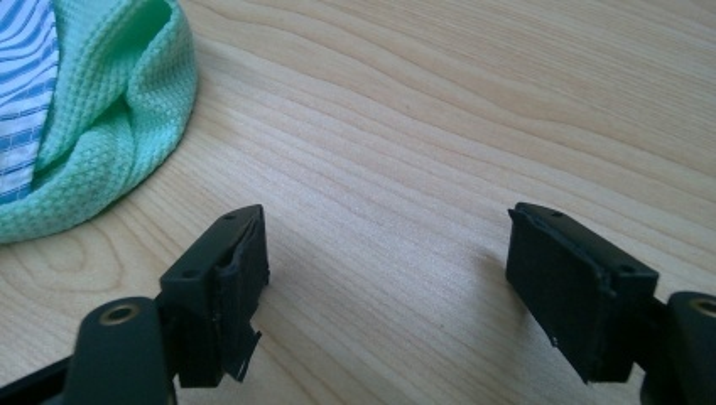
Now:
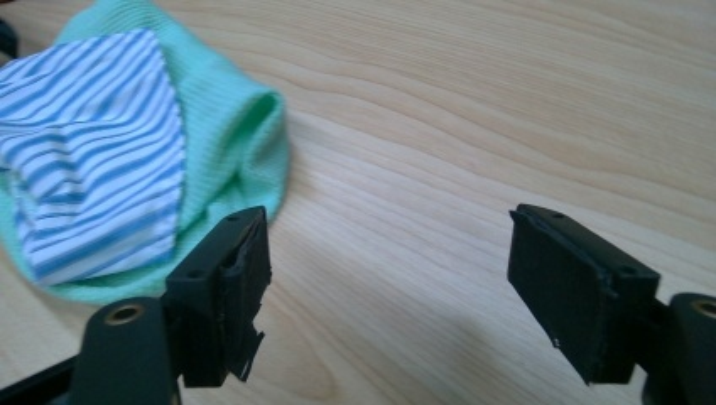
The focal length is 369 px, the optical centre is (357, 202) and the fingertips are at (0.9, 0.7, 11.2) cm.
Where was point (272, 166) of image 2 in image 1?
[171, 94]
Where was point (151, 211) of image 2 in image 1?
[2, 136]
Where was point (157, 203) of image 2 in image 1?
[11, 127]
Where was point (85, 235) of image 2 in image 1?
out of view
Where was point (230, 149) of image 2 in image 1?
[110, 66]
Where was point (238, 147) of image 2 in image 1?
[122, 65]
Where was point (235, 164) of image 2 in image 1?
[117, 85]
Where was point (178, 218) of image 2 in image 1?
[39, 147]
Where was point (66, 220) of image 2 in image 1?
out of view
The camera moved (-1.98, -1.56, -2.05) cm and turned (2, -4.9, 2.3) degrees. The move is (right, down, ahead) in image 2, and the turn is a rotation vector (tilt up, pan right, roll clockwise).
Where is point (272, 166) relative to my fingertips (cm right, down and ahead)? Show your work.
Same point in image 1: (171, 94)
Lens distortion: small
Without the rotation = (171, 94) rotated by (-2, 4.9, -2.3) degrees = (207, 118)
Shift in x = 207 - 272 = -65 px
Pixels from centre = 207 - 357 = -150 px
Depth = (focal length × move right - pixels from centre × move ahead) / shift = (369 × (-1.98) - (-150) × (-2.05)) / (-65) = (-730.62 - 307.5) / (-65) = -1038.12 / (-65) = 16.0 cm
Right of the camera = (x - centre x) × depth / focal length = (272 - 357) × 16.0 / 369 = -3.7 cm
Down from the camera = (y - centre y) × depth / focal length = (166 - 202) × 16.0 / 369 = -1.6 cm
From the fingertips = (right, down, depth) - fingertips = (-3.7, -1.6, 16.0) - (0.9, 0.7, 11.2) = (-4.6, -2.3, 4.8) cm
Is that point where the fingertips would close? no
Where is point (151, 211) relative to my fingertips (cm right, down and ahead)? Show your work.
Same point in image 1: (2, 136)
Lens distortion: small
Without the rotation = (2, 136) rotated by (-2, 4.9, -2.3) degrees = (58, 166)
Shift in x = 58 - 151 = -93 px
Pixels from centre = 58 - 357 = -299 px
Depth = (focal length × move right - pixels from centre × move ahead) / shift = (369 × (-1.98) - (-299) × (-2.05)) / (-93) = (-730.62 - 612.95) / (-93) = -1343.57 / (-93) = 14.4 cm
Right of the camera = (x - centre x) × depth / focal length = (151 - 357) × 14.4 / 369 = -8.0 cm
Down from the camera = (y - centre y) × depth / focal length = (211 - 202) × 14.4 / 369 = 0.4 cm
From the fingertips = (right, down, depth) - fingertips = (-8.0, 0.4, 14.4) - (0.9, 0.7, 11.2) = (-8.9, -0.3, 3.2) cm
Is that point where the fingertips would close? no
